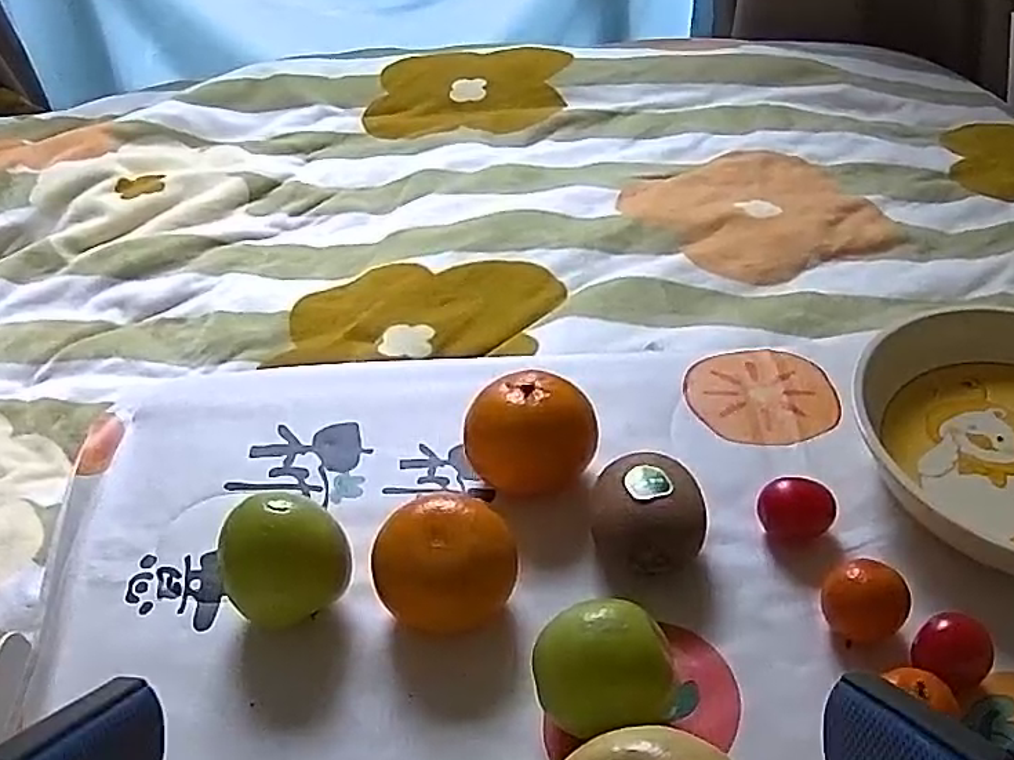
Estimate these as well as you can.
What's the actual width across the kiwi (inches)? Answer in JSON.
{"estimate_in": 1.9}
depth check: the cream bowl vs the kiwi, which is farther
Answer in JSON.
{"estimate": "cream bowl"}
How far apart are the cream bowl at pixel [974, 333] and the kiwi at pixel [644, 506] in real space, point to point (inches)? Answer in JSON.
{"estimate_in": 9.7}
